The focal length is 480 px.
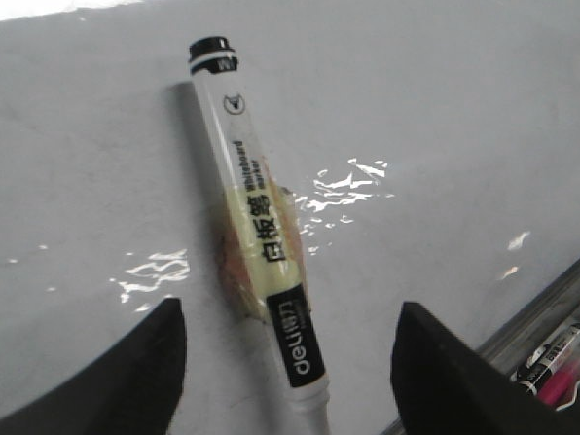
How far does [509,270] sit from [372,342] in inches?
4.16

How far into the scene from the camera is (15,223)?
12.9 cm

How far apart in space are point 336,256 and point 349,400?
5.2cm

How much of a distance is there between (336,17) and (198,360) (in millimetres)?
146

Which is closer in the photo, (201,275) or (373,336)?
(201,275)

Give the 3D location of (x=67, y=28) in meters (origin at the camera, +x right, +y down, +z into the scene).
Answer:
(-0.065, -0.055, 0.140)

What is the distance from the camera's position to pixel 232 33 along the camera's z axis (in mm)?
171

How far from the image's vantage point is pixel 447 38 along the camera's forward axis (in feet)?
0.80

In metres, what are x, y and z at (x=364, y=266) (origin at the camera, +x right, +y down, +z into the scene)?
(0.030, 0.019, 0.193)

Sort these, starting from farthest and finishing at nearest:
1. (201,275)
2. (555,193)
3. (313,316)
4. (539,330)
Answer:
1. (555,193)
2. (539,330)
3. (313,316)
4. (201,275)

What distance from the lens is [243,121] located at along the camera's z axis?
0.475 ft

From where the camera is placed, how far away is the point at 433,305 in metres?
0.22

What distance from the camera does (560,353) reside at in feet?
1.47

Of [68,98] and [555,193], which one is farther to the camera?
[555,193]

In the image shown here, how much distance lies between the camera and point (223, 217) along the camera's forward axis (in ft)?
0.52

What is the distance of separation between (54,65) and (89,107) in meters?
0.01

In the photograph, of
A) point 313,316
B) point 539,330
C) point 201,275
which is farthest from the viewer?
point 539,330

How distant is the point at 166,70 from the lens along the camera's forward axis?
0.16m

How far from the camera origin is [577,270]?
0.29 meters

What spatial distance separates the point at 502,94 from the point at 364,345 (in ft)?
0.55

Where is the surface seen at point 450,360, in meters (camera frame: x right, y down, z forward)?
(0.029, 0.025, 0.087)

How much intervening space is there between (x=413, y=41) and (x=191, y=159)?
5.21 inches

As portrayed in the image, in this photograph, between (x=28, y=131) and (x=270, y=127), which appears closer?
(x=28, y=131)
